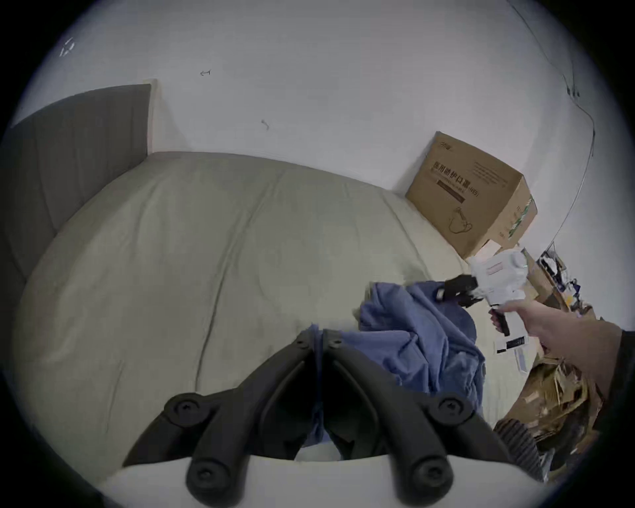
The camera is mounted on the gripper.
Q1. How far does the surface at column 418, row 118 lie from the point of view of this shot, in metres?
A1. 0.769m

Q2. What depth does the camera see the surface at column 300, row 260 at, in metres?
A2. 0.364m

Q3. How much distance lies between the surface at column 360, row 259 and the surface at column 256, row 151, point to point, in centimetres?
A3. 73.4cm

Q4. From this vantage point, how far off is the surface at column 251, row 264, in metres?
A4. 0.319m

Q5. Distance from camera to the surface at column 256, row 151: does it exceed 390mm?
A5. yes

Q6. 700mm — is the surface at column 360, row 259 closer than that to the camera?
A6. yes

